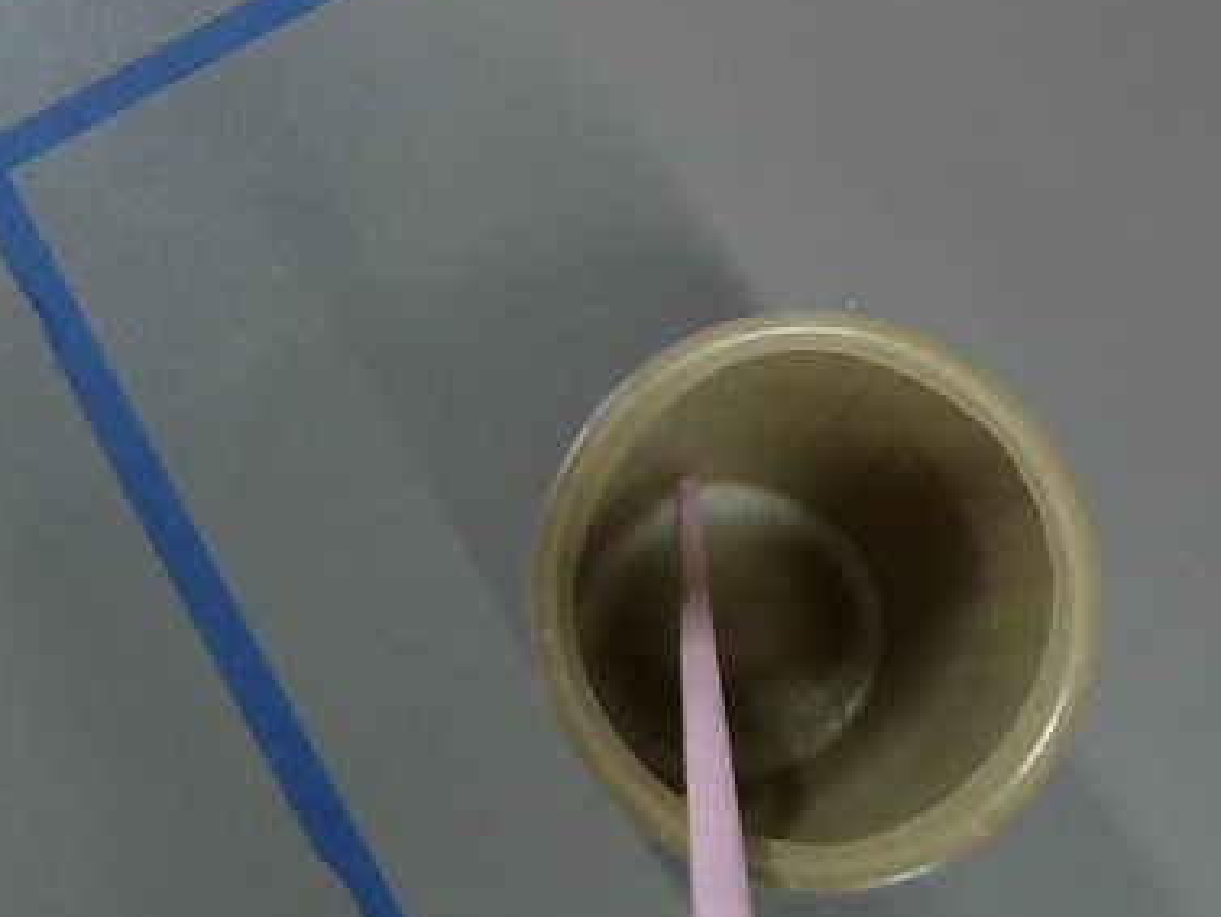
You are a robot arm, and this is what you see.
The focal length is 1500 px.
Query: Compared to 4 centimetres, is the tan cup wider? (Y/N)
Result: Y.
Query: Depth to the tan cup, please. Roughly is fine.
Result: 22 centimetres.
